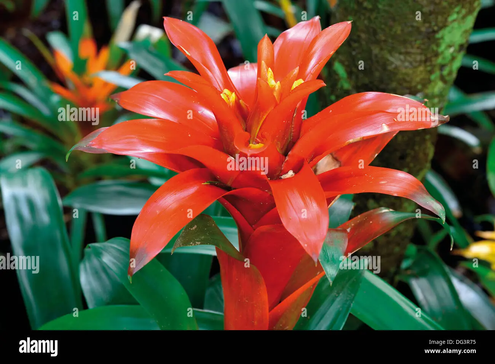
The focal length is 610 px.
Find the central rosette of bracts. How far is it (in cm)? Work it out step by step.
Location: (277, 158)
Endpoints: (118, 94), (443, 217)
Size in pixels = √((443 − 118)² + (217 − 94)²) = 347 px
Actual size ≈ 16.4 cm
Depth = focal length × actual size ÷ size in pixels = 610 × 16.4 ÷ 347 = 28.8 cm
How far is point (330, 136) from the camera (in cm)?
29.0
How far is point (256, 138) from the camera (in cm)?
28.2
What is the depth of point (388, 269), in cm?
48.0
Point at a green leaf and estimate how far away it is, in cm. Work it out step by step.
Location: (105, 319)
Endpoints: (40, 327), (152, 317)
Size in pixels = √((152 − 40)² + (327 − 317)²) = 112 px
Actual size ≈ 6.6 cm
Depth = focal length × actual size ÷ size in pixels = 610 × 6.6 ÷ 112 = 35.9 cm
